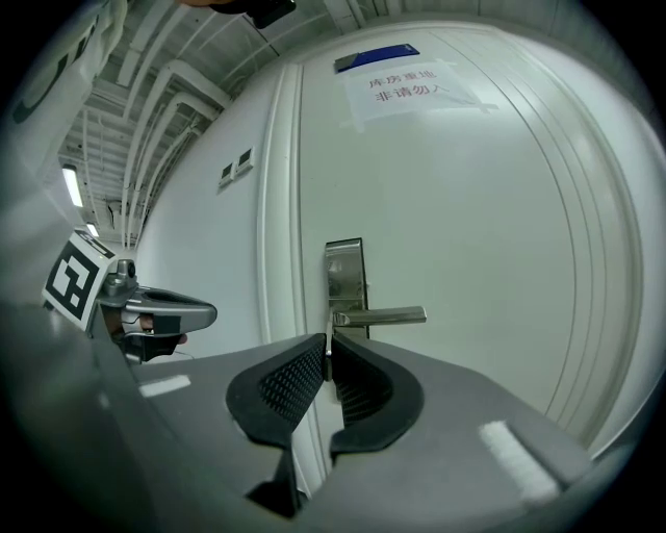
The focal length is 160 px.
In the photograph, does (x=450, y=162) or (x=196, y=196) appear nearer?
(x=450, y=162)

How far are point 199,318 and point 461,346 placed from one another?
1.207 ft

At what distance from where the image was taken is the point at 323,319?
29.1cm

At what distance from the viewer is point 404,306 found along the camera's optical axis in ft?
0.77

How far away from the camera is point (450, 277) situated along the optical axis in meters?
0.21

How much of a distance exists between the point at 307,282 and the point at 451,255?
0.847 ft

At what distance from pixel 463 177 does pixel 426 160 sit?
0.234ft

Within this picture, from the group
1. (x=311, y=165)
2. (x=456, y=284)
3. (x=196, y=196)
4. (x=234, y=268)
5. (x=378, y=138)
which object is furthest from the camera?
(x=196, y=196)

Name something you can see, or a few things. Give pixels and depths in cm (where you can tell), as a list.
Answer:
- key [329, 338]
- lock plate [344, 272]: 26.8 cm

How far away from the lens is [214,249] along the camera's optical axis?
0.47 m

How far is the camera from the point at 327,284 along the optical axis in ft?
0.95

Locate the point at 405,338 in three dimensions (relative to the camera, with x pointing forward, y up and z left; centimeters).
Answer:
(23.1, -12.6, -12.0)

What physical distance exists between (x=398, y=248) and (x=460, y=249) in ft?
0.33

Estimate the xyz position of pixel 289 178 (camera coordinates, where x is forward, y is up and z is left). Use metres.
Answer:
(0.341, 0.201, 0.102)

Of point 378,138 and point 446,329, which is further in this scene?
point 378,138

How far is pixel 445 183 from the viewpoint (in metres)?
0.21

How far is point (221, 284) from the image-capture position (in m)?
0.44

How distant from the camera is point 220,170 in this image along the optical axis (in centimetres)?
50.8
